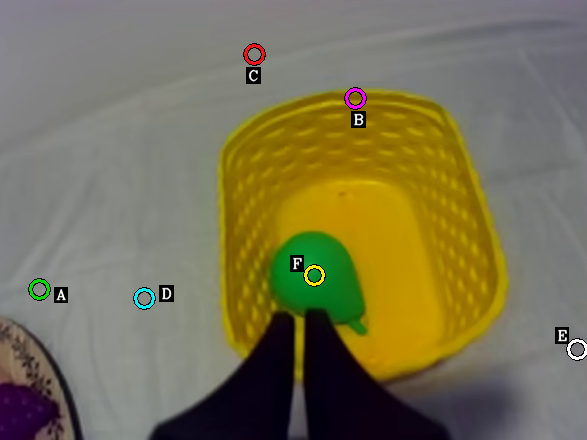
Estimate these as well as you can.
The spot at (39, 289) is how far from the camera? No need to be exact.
412 mm
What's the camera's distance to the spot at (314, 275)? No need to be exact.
318 mm
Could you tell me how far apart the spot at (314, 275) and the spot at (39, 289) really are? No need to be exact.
294 mm
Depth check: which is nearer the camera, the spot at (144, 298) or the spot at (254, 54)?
The spot at (144, 298)
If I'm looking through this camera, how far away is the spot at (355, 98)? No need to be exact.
351 mm
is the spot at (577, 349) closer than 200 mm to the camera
No
